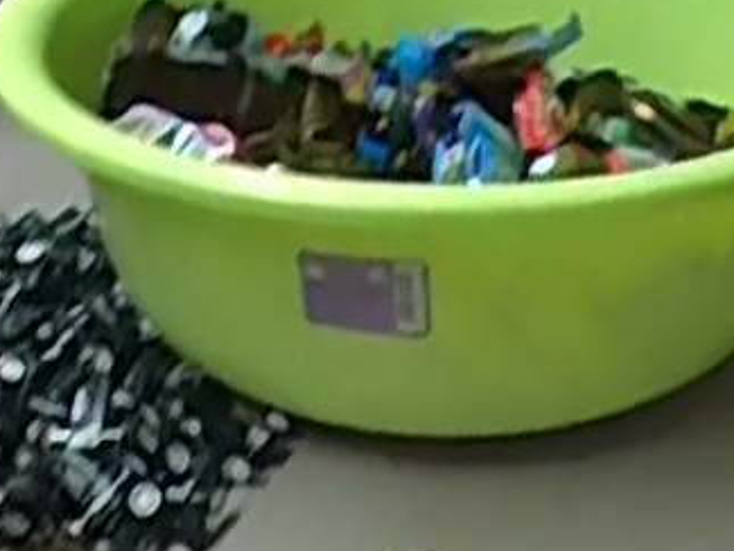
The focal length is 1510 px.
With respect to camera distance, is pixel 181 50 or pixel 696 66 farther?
pixel 696 66

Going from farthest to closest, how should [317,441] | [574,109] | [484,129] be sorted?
[574,109] → [317,441] → [484,129]

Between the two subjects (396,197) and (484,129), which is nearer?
(396,197)

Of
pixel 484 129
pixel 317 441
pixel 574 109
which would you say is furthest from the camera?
pixel 574 109

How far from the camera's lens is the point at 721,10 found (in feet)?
1.999

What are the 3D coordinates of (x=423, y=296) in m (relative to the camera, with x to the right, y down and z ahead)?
(0.017, 0.006, 0.451)

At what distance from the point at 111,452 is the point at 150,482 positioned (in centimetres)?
2.3

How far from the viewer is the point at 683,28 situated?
63.9cm

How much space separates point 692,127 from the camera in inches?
23.55

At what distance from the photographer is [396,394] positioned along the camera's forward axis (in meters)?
0.490

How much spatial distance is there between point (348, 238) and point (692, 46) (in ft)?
0.845

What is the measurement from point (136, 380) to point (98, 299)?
0.066 m

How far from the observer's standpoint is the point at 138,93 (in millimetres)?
535

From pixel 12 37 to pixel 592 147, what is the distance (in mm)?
200

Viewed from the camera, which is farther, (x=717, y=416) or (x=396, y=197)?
(x=717, y=416)

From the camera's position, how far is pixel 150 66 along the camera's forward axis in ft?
1.759

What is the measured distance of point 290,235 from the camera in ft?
1.475

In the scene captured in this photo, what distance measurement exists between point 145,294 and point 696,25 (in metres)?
0.265

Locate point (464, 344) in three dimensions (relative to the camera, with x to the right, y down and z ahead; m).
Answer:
(0.030, 0.021, 0.462)

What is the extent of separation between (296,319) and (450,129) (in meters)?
0.077

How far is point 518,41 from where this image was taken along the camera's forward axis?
57.7 centimetres

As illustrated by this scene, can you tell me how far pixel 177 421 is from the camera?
1.785 ft

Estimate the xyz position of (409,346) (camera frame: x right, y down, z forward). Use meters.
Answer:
(0.013, 0.022, 0.466)
